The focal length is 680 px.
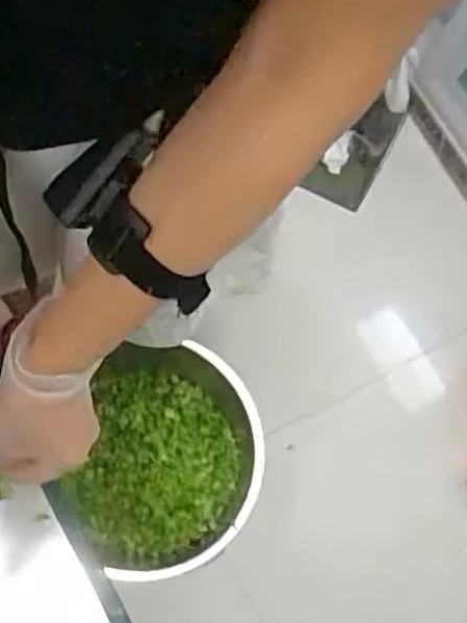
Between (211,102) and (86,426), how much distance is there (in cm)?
22.7

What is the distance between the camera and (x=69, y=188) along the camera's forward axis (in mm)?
402

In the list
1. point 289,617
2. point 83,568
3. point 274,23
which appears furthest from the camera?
point 289,617

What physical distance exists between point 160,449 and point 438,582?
2.872ft

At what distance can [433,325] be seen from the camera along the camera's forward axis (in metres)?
1.700

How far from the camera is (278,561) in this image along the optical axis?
1.491 meters

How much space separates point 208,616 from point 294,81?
4.488ft

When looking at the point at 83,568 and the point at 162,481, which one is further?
the point at 162,481

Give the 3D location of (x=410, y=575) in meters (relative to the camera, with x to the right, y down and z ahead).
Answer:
(0.354, 0.545, 1.408)

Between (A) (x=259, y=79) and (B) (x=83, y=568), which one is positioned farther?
(B) (x=83, y=568)

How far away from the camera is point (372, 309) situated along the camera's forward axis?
5.837 feet

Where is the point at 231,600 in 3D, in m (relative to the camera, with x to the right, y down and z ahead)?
(-0.004, 0.638, 1.442)

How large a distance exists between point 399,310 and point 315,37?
1513mm

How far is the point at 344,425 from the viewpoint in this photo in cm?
165.3

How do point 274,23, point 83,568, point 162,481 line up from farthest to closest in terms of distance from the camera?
point 162,481
point 83,568
point 274,23

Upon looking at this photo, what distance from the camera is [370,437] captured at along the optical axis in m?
1.620

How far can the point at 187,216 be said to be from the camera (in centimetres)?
34.4

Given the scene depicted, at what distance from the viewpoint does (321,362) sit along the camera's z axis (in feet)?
5.752

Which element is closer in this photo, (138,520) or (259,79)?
(259,79)

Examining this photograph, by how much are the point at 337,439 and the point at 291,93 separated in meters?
1.411

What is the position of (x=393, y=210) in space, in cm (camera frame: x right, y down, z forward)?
(38.0, -23.5, 184.1)

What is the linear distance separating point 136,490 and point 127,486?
0.042 ft

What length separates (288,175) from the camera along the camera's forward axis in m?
0.325
